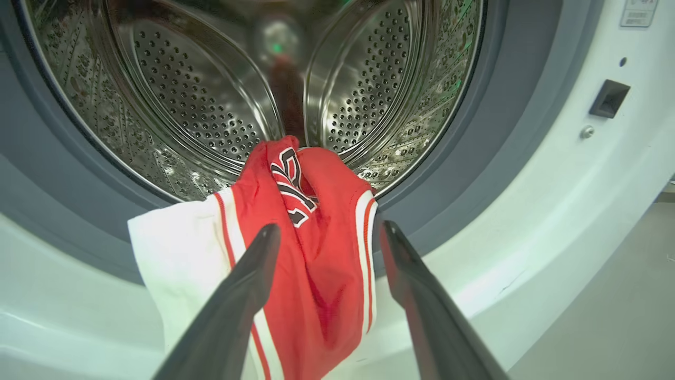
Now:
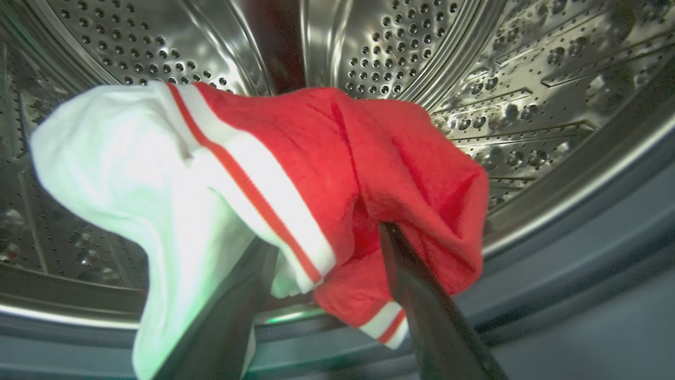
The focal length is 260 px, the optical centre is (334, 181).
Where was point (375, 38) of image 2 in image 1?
[348, 102]
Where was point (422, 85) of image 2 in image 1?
[379, 131]
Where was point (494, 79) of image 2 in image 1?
[419, 126]
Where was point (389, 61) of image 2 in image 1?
[357, 116]
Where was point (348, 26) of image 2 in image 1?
[332, 94]
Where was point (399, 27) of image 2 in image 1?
[363, 96]
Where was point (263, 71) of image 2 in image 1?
[278, 121]
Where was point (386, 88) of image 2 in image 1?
[356, 133]
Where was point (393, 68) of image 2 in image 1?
[360, 120]
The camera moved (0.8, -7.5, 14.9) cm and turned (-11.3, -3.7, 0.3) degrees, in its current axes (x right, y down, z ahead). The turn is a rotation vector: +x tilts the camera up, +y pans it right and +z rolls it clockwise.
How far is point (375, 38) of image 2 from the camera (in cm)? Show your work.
In image 1: (348, 102)
Lens distortion: small
Without the rotation = (348, 102) rotated by (11.3, 3.7, -0.3) degrees = (366, 41)
Shift in x = 366 - 375 = -9 px, too small to triangulate
Depth ~ 29.7 cm
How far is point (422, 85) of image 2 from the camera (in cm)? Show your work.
In image 1: (379, 131)
Lens distortion: small
Without the rotation = (379, 131) rotated by (11.3, 3.7, -0.3) degrees = (399, 74)
Shift in x = 399 - 422 = -23 px
Pixels from centre = 399 - 334 = 65 px
Depth = (focal length * move right - pixels from centre * move ahead) / shift = (260 * 0.8 - 65 * 14.9) / (-23) = (208 - 968.5) / (-23) = -760.5 / (-23) = 33.1 cm
